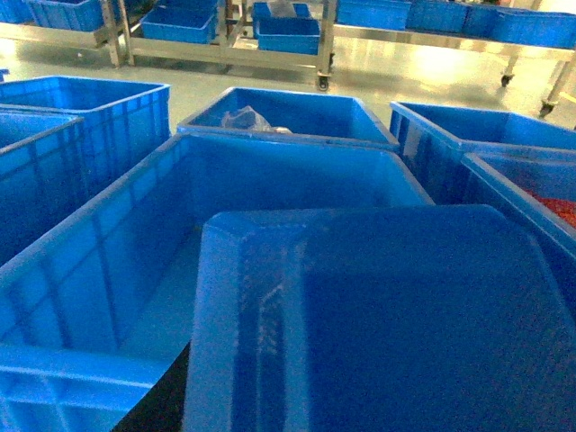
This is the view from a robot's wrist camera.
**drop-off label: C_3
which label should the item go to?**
C_3

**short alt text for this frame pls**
wrist camera view over storage bins

**Range to the spot at 155,152? (in cm)**
around 44.1 centimetres

**Please verify whether the lens is less than 70 centimetres from the deep bin @ 118,271.**
yes

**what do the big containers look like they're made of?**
plastic

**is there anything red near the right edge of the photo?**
yes, partly in view

